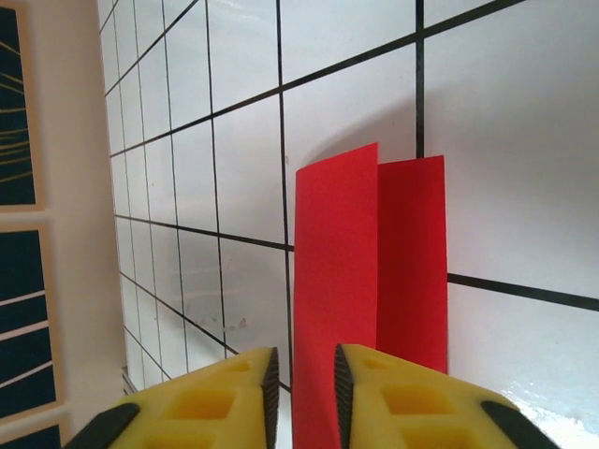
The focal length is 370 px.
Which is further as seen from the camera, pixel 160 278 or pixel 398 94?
pixel 160 278

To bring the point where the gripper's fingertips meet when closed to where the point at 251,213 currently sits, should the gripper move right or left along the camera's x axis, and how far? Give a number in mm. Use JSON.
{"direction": "left", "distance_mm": 37}

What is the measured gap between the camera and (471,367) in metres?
0.15

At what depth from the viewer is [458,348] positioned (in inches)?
5.97

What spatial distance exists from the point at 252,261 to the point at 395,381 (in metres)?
0.21

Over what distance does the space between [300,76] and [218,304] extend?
0.690 ft

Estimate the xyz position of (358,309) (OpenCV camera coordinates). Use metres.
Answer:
(0.027, 0.036, 0.167)

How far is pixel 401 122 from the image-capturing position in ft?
0.54

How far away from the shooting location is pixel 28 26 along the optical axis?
0.58 meters

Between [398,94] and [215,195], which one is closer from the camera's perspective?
[398,94]

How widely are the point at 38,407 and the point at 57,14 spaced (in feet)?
2.17

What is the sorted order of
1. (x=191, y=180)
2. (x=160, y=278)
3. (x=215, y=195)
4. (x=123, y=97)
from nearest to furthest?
(x=215, y=195), (x=191, y=180), (x=160, y=278), (x=123, y=97)

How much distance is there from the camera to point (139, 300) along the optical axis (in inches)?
21.97

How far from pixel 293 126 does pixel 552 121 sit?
13.8cm

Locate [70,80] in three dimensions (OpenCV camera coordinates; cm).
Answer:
(-38.5, -24.9, 61.6)

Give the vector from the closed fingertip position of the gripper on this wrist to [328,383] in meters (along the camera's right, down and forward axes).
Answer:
(0.013, 0.045, 0.095)

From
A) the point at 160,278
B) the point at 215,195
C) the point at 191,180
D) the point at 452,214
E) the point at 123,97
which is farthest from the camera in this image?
the point at 123,97

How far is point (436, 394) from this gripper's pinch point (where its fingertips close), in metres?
0.04

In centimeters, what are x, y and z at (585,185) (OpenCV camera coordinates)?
(8.8, -1.3, 11.3)

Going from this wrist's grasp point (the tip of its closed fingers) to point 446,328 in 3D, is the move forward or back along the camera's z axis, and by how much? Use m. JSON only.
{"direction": "forward", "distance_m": 0.062}

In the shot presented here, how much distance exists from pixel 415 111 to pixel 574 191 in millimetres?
68

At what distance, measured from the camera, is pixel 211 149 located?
31.5 cm

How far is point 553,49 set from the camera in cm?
11.6

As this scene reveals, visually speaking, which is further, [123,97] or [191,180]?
[123,97]

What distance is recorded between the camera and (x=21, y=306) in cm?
60.1

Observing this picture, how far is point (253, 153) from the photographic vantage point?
0.861ft

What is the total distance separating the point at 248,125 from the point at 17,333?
0.60 meters
